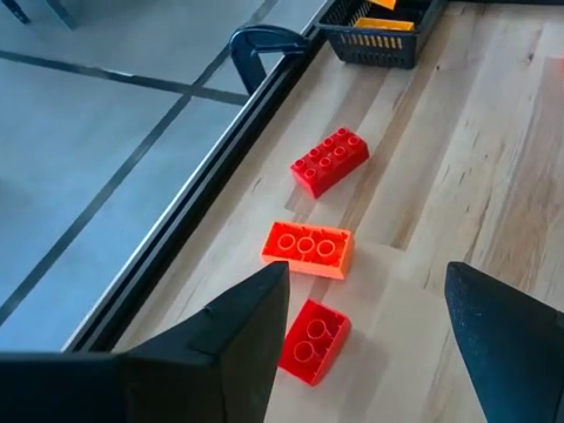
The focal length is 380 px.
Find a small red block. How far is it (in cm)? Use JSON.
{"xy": [338, 154], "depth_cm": 32.9}
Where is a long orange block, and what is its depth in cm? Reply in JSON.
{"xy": [315, 247], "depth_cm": 28.4}
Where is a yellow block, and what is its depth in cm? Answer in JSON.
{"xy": [388, 24], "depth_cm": 40.2}
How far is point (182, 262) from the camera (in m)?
0.325
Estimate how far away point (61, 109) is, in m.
2.227
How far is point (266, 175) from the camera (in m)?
0.360
